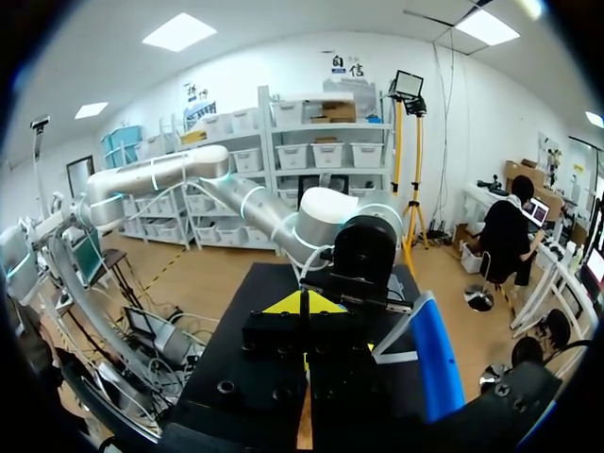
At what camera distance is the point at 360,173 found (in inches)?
68.42

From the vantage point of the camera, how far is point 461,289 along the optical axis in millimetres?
1426

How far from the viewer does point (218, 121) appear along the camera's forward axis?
5.605ft

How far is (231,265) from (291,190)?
106.1cm

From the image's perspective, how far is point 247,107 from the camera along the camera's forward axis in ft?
6.786

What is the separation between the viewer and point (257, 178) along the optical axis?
2.200 m

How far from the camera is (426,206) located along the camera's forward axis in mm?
2212

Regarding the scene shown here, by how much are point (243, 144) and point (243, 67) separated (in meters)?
1.057

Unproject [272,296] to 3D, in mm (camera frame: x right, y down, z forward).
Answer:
(-123, 277, 680)

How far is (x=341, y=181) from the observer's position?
163.7cm

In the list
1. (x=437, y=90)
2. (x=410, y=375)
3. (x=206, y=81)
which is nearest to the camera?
(x=410, y=375)

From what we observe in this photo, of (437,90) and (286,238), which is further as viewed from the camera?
(437,90)

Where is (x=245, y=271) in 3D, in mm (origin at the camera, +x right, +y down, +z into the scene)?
(-631, 533, 1979)

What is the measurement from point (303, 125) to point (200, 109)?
1.646 m

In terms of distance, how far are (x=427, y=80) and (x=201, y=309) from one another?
3442 mm

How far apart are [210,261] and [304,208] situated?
2171 mm

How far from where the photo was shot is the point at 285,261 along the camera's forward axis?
2.104m

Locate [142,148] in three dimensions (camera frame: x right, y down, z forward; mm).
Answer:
(-2241, -981, 1899)

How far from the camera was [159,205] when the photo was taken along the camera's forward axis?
224.4 centimetres

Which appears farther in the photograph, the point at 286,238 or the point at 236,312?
the point at 236,312

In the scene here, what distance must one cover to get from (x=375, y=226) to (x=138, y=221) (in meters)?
3.695

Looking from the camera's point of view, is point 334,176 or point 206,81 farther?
point 206,81

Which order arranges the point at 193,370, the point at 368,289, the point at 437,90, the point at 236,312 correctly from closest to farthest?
the point at 368,289
the point at 193,370
the point at 236,312
the point at 437,90
